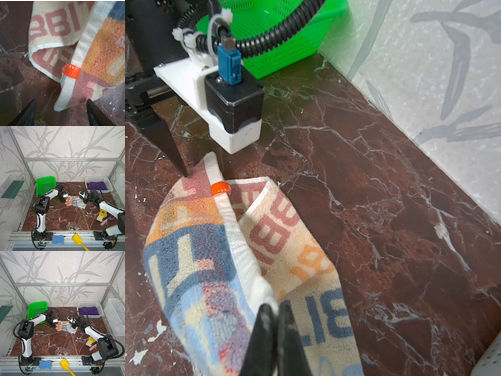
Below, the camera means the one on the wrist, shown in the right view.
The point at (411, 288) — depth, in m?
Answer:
Approximately 0.291 metres
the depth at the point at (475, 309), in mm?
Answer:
Approximately 307 millimetres
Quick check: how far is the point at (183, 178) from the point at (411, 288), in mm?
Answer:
Approximately 301 millimetres
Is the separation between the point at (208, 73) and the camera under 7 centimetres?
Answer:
Nope
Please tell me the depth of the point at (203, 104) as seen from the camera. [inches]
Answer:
Approximately 5.5 inches
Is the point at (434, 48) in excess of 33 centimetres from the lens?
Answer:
Yep
